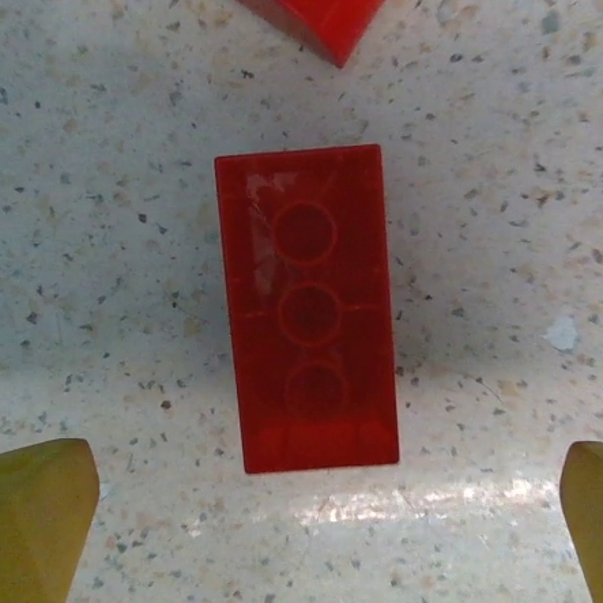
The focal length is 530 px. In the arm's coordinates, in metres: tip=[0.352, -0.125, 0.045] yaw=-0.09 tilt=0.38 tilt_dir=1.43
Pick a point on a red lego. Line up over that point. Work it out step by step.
Red lego: pixel (308, 311)
Going straight down, the gripper lands at: (324, 438)
Error right in the picture ≈ -0.003 m
Error up in the picture ≈ 0.026 m
Picture right, in the arm's axes = (cos(yaw), sin(yaw)) = (cos(-0.09), sin(-0.09)) = (0.996, -0.090)
Picture up, in the arm's axes = (-sin(yaw), cos(yaw)) = (0.090, 0.996)
Move = error right · picture right + error up · picture up = -0.003 · (0.996, -0.090) + 0.026 · (0.090, 0.996) = (-0.001, 0.026) m
Goal = tip + move = (0.352, -0.125) + (-0.001, 0.026) = (0.351, -0.099) m
Length of the move = √((-0.001)² + 0.026²) = 0.026 m
Lined up before the move (within 0.02 m)? 0.026 ≥ 0.02, so no
